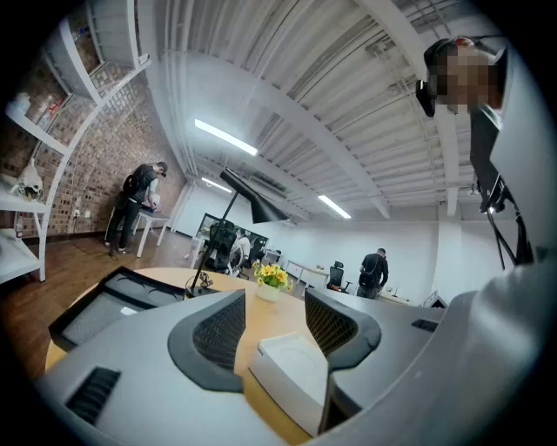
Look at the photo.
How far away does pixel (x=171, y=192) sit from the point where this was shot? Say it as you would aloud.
four hundred centimetres
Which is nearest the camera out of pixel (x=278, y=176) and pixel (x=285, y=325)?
pixel (x=285, y=325)
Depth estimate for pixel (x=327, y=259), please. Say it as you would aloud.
four hundred sixteen centimetres
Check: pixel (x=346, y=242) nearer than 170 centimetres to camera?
no
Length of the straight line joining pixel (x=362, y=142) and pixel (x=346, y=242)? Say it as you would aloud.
two hundred ninety-six centimetres
